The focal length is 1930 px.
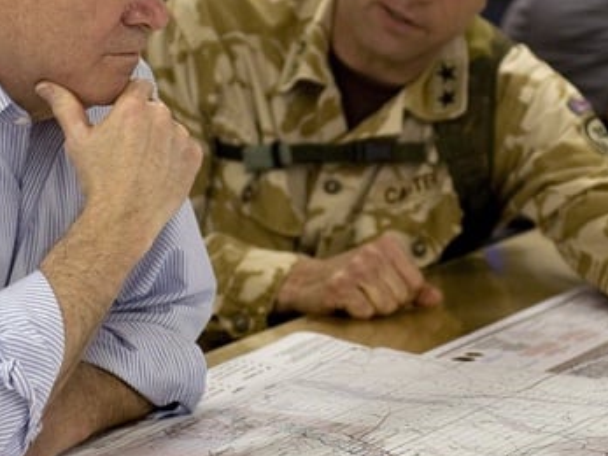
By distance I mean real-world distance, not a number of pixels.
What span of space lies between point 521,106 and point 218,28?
1.32 feet

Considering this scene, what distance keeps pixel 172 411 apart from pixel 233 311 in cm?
48

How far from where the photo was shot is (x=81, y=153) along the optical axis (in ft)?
5.47

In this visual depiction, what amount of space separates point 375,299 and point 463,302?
0.15 meters

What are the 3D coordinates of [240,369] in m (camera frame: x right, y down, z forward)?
(-0.06, 0.14, 1.95)

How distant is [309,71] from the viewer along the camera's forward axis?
2.45 m

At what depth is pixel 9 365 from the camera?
153cm

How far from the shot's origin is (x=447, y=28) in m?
2.40

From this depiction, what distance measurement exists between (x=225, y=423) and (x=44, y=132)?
31cm

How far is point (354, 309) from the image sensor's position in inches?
84.5

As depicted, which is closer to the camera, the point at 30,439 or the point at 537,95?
the point at 30,439

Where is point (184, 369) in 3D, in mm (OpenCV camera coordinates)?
(-109, 129, 1774)

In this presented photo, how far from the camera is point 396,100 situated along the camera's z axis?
8.07 ft

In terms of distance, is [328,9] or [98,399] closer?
[98,399]

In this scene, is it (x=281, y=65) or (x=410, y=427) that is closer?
(x=410, y=427)

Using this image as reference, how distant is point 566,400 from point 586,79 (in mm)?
1595

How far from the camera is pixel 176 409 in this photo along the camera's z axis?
1.79 m

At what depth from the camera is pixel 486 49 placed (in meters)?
2.51

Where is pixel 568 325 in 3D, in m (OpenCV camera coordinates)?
(0.29, 0.11, 2.15)

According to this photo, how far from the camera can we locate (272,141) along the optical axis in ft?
8.10

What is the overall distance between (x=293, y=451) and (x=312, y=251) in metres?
0.83
